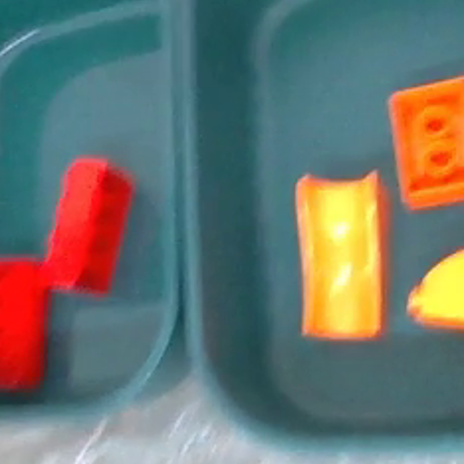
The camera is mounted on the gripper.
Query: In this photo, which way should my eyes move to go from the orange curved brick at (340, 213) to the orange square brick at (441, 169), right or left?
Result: right
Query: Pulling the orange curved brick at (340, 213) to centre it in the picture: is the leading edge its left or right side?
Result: left
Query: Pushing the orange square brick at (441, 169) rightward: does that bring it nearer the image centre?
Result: no
